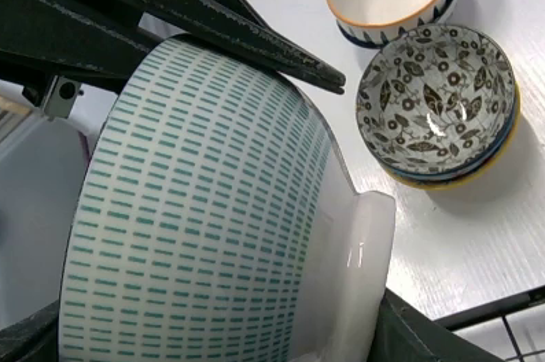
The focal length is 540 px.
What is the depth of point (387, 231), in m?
0.125
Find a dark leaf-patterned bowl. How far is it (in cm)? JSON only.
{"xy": [437, 92], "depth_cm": 45.2}
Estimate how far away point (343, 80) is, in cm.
13.4
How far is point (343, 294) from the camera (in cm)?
12.1
